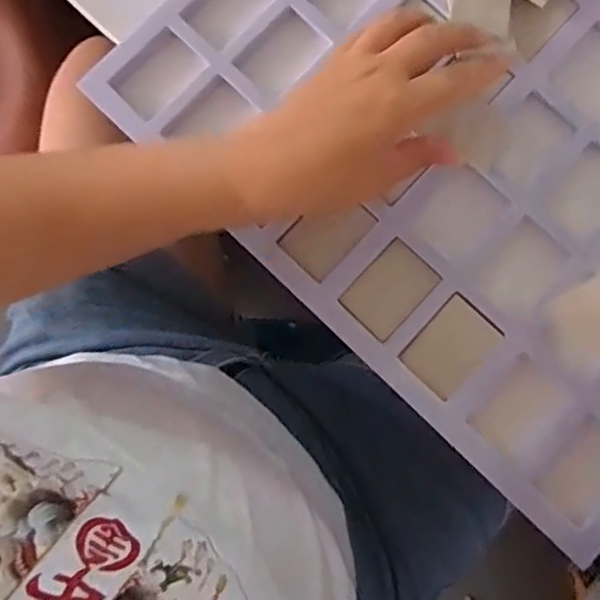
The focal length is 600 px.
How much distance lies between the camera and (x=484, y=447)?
0.35 meters

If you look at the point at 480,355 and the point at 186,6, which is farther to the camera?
the point at 186,6

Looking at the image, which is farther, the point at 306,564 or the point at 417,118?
the point at 306,564

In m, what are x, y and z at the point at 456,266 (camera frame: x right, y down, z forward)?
(0.097, -0.021, 0.363)

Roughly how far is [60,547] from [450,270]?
0.23 m

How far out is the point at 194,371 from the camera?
430 mm

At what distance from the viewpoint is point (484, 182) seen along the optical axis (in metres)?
0.36

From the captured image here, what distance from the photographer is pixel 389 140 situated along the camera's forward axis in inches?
11.99

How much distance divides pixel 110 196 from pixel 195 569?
6.81 inches

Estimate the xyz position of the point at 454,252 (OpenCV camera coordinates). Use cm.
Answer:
(9.6, -3.0, 36.4)

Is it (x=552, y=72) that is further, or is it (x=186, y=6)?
(x=186, y=6)

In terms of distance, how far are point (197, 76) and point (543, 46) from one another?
0.23 meters

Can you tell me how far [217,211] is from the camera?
0.33m

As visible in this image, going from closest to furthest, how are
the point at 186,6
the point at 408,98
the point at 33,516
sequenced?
1. the point at 33,516
2. the point at 408,98
3. the point at 186,6

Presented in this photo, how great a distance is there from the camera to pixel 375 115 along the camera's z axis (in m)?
0.30

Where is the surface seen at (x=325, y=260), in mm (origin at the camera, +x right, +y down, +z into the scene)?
(17, -26, 378)

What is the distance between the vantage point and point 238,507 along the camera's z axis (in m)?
0.33

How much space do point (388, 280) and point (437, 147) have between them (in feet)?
0.29

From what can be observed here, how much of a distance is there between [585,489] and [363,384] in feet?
0.77

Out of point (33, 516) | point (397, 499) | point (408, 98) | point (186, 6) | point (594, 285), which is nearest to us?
point (33, 516)

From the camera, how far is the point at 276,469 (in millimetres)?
381

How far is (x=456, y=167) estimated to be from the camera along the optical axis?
1.192ft

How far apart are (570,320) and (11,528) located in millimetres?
284
